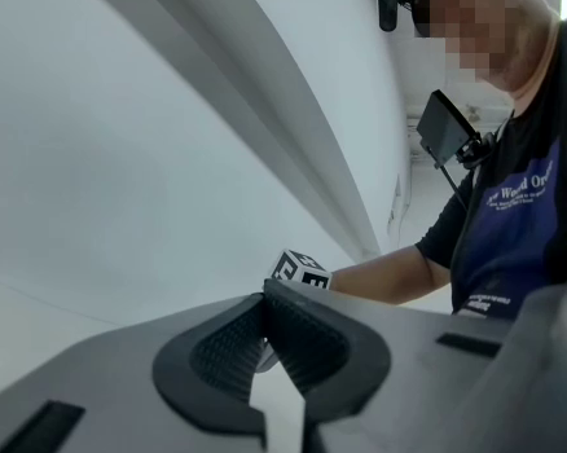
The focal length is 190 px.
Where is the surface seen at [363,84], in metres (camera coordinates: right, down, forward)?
(0.368, -0.595, 0.689)

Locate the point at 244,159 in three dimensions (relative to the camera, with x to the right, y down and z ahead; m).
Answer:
(-0.110, -0.186, 0.517)

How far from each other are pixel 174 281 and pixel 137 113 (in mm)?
398

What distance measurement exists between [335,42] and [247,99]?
373 millimetres

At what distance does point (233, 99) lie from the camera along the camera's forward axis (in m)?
0.435

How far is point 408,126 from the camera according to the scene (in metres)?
2.022

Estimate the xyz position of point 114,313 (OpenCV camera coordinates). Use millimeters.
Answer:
(-370, 220, 346)

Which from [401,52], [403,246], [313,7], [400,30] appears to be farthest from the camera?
[403,246]

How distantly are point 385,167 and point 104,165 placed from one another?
140.1cm

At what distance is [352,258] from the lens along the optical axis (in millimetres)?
1554

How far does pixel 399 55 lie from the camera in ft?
4.281

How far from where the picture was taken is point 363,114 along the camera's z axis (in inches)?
28.52

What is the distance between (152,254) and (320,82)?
0.607m

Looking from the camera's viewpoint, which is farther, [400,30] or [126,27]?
[400,30]

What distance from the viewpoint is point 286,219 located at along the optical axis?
738 millimetres

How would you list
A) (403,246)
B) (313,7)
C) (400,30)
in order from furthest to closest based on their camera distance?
(403,246)
(400,30)
(313,7)

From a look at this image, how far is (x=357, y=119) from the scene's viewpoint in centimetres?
68.1

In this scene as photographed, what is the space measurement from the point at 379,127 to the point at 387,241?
3.768 ft

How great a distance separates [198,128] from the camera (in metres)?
0.389

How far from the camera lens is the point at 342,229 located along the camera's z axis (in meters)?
1.220

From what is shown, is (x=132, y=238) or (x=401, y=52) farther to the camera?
(x=401, y=52)

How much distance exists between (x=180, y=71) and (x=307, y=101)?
332 millimetres

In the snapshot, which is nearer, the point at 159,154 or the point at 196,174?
the point at 159,154
